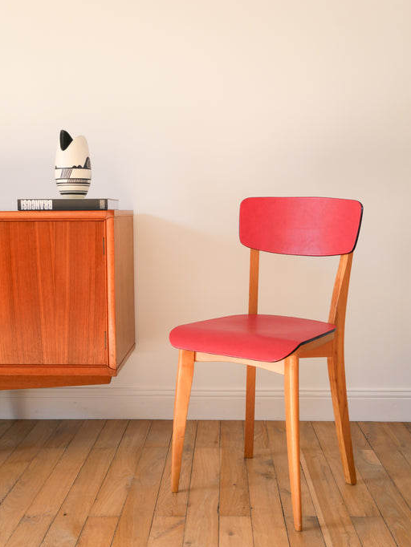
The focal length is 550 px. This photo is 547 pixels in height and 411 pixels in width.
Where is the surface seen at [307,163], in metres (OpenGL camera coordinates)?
(0.39, 0.42, -2.09)

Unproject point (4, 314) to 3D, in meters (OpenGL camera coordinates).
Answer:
(-0.66, -0.13, -1.79)

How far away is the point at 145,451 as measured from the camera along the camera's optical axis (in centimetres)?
190

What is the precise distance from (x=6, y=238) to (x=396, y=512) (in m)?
1.41

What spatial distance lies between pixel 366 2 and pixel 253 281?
1116mm

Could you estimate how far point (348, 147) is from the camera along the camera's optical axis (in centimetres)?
208

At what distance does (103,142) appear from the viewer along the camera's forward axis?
210cm

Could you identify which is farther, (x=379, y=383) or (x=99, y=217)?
(x=379, y=383)

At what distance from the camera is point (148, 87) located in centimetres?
207

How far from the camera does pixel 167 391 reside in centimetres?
219

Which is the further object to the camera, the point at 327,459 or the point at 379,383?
the point at 379,383

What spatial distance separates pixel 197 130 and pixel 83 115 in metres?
0.44

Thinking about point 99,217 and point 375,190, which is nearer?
point 99,217

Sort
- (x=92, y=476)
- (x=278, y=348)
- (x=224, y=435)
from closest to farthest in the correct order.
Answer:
(x=278, y=348), (x=92, y=476), (x=224, y=435)

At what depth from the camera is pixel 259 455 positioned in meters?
1.86

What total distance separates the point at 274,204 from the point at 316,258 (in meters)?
0.40

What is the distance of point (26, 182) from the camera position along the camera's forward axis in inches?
84.3

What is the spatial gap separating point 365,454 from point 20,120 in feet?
5.76

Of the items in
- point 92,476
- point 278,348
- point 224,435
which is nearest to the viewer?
point 278,348

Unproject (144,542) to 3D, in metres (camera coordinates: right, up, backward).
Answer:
(-0.15, -0.67, -1.37)

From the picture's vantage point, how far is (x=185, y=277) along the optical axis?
2162mm

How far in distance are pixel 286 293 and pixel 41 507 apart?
1.15 metres

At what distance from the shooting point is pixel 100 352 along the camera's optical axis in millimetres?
1786
